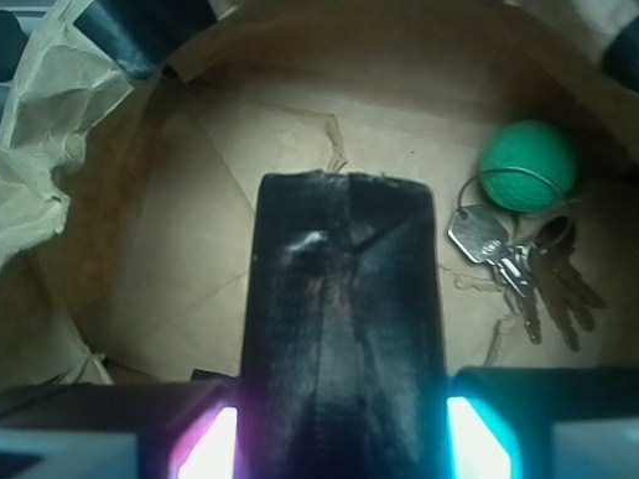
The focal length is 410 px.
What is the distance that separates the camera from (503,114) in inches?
7.61

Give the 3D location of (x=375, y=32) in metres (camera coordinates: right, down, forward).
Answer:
(0.025, -0.091, 0.181)

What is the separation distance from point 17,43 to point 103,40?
0.641ft

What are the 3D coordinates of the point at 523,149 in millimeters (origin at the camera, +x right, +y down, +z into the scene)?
(84, -38, 167)

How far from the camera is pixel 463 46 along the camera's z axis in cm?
17.7

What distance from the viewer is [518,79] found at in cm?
17.9

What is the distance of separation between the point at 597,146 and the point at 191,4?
18.1 centimetres

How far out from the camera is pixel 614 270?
0.620 ft

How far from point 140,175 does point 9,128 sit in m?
0.104

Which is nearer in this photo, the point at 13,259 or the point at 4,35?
the point at 13,259

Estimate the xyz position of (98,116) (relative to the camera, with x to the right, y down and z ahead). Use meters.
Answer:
(-0.065, -0.036, 0.119)

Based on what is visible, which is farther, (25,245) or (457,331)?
(457,331)

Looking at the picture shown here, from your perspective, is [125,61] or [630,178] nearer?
[125,61]

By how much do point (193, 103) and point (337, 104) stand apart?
7.5cm

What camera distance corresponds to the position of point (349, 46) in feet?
0.628

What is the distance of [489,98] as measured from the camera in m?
0.191

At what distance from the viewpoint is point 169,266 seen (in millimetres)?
210

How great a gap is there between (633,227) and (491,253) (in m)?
0.069

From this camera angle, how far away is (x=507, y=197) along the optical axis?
0.571 ft

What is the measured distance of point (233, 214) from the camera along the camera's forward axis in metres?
0.209
